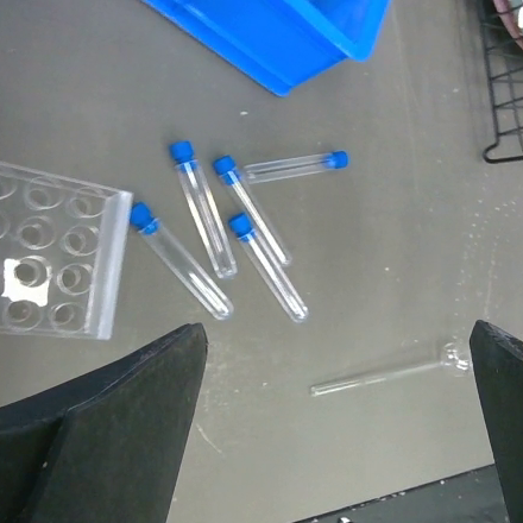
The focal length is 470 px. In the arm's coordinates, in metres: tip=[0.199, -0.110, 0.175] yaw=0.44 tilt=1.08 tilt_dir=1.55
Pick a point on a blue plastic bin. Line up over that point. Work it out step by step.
Blue plastic bin: at (283, 36)
Spot straight below the gripper: (167, 315)
Gap right in the image ≈ 0.045 m
Gap up in the image ≈ 0.162 m
Image right, in the arm's axes = (cos(yaw), sin(yaw)) = (cos(0.44), sin(0.44)) = (0.905, 0.426)
Image up, in the arm's axes = (-sin(yaw), cos(yaw)) = (-0.426, 0.905)
Move = gap right × image right + gap up × image up = 0.045 × (0.905, 0.426) + 0.162 × (-0.426, 0.905) = (-0.028, 0.166) m
Goal = tip + move = (0.199, -0.110) + (-0.028, 0.166) = (0.171, 0.056) m
Length of the move = √((-0.028)² + 0.166²) = 0.168 m
Lined up already (within 0.02 m)? 0.168 ≥ 0.02, so no
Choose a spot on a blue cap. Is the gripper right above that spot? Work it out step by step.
Blue cap: at (143, 220)
Spot straight below the gripper: (167, 315)
Gap right in the image ≈ -0.017 m
Gap up in the image ≈ 0.056 m
Image right, in the arm's axes = (cos(yaw), sin(yaw)) = (cos(0.44), sin(0.44)) = (0.905, 0.426)
Image up, in the arm's axes = (-sin(yaw), cos(yaw)) = (-0.426, 0.905)
Move = gap right × image right + gap up × image up = -0.017 × (0.905, 0.426) + 0.056 × (-0.426, 0.905) = (-0.039, 0.043) m
Goal = tip + move = (0.199, -0.110) + (-0.039, 0.043) = (0.160, -0.067) m
Length of the move = √((-0.039)² + 0.043²) = 0.058 m
Lined up (within 0.02 m)? 0.058 ≥ 0.02, so no
